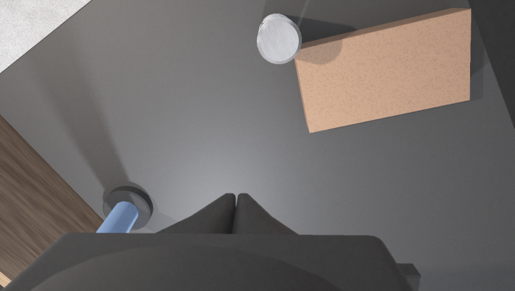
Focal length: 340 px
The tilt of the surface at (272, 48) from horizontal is 0°.
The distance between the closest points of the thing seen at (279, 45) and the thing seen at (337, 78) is 0.6 cm.
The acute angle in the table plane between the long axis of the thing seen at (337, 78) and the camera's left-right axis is 13°.
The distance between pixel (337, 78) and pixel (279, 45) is 13.4 cm.
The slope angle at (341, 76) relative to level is 0°.
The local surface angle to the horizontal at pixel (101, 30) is 0°.
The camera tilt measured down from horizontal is 67°.
